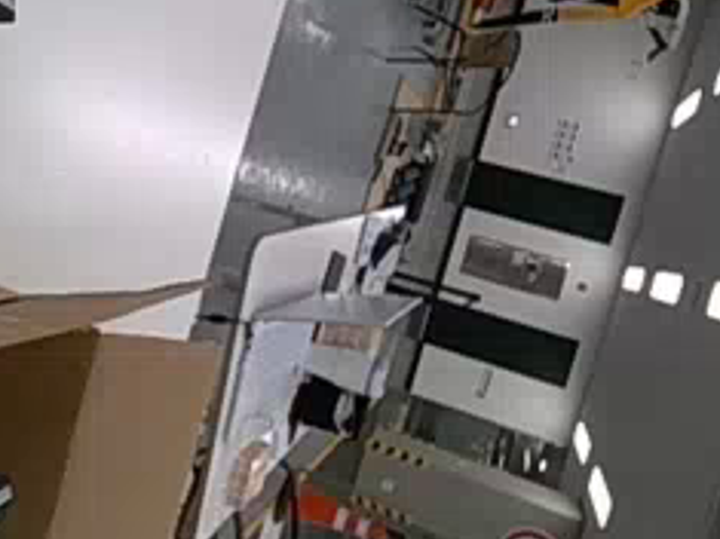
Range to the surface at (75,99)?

~426 millimeters

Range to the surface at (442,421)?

~10732 millimeters

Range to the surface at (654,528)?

~5390 millimeters

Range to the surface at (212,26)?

~551 millimeters

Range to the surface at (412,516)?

~8159 millimeters

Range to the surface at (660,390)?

~6376 millimeters

